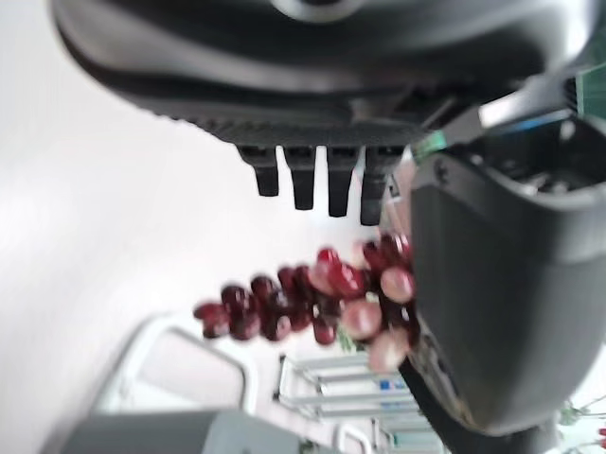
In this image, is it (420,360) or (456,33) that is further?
(420,360)

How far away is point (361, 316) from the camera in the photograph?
6.98 inches

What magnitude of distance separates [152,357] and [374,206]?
839 mm

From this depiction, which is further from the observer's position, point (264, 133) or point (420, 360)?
point (420, 360)

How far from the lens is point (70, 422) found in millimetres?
586

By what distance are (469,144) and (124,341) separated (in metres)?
0.89

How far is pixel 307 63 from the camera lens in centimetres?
4.7

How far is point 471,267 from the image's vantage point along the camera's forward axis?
64mm

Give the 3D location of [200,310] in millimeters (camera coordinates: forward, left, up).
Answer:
(197, 80, -51)

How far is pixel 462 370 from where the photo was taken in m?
0.08

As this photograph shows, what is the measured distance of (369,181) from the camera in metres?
0.14

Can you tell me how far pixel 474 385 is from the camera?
0.252 ft

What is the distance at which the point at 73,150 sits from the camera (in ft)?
2.38

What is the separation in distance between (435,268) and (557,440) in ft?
0.69

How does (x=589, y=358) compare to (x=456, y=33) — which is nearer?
(x=456, y=33)

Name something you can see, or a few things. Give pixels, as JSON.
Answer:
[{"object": "grapes", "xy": [313, 304]}]

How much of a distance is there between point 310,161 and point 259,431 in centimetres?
58.0

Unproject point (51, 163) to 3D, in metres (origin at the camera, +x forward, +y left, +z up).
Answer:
(0.674, 0.621, 0.169)
